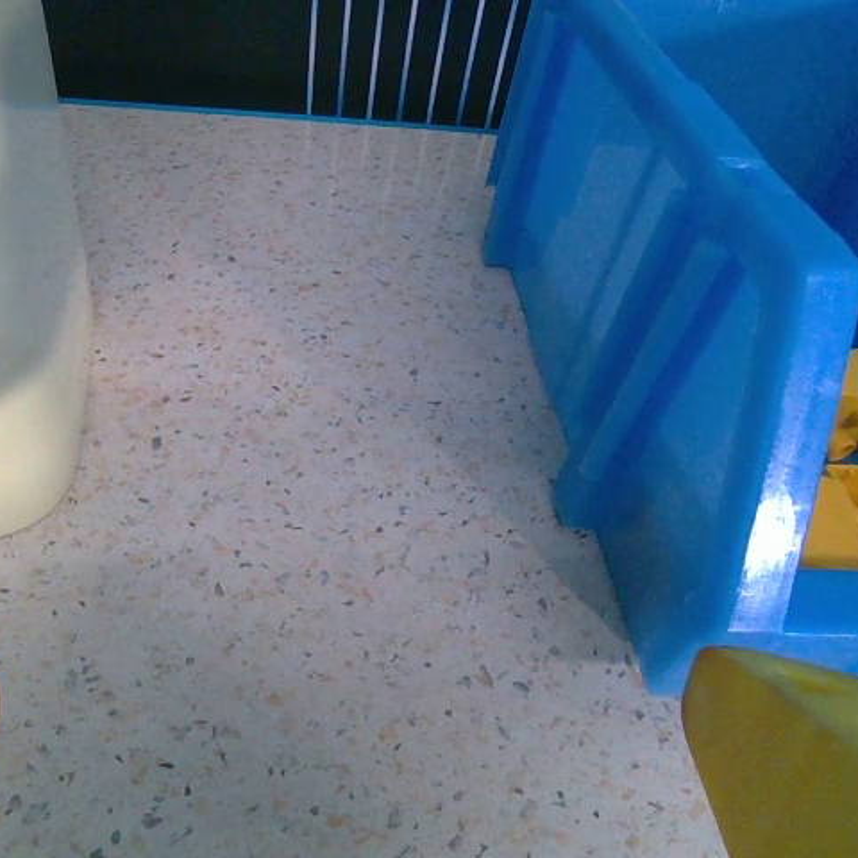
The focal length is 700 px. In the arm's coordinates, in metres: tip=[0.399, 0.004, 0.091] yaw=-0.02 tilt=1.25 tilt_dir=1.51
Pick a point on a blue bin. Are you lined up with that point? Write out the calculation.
Blue bin: pixel (694, 215)
Spot straight below the gripper: (303, 843)
Gap right in the image ≈ 0.072 m
Gap up in the image ≈ 0.091 m
Image right, in the arm's axes = (cos(yaw), sin(yaw)) = (cos(-0.02), sin(-0.02)) = (1.000, -0.020)
Image up, in the arm's axes = (-sin(yaw), cos(yaw)) = (0.020, 1.000)
Move = gap right × image right + gap up × image up = 0.072 × (1.000, -0.020) + 0.091 × (0.020, 1.000) = (0.074, 0.090) m
Goal = tip + move = (0.399, 0.004) + (0.074, 0.090) = (0.473, 0.094) m
Distance to move = √(0.074² + 0.090²) = 0.117 m
Lined up (within 0.02 m)? 0.117 ≥ 0.02, so no
